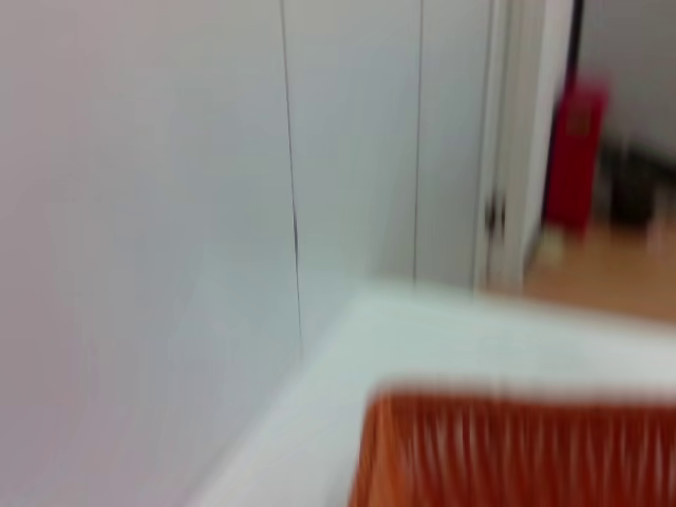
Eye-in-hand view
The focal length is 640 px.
Q: From this vantage point, how far off is the point at [257, 260] (centimeters)? Number only.
A: 59.3
Q: When you look at this picture and think about how far things are from the camera, which would you say is nearer, the point at [201, 53] or the point at [278, 232]?
A: point at [201, 53]
Q: Between the point at [244, 314] and the point at [155, 333], which is further from where the shot was taken?
A: point at [244, 314]
Q: What distance separates the point at [248, 296] from the camera (centimeters)? Number only.
A: 59.0
Q: From where this photo was taken, how far away is the point at [279, 242] (centimeters)? Number only.
A: 62.6
Q: Please compute the straight-line distance between the point at [201, 53] and the point at [278, 232]. Report lengths in centimeters. Number only.
A: 20.5
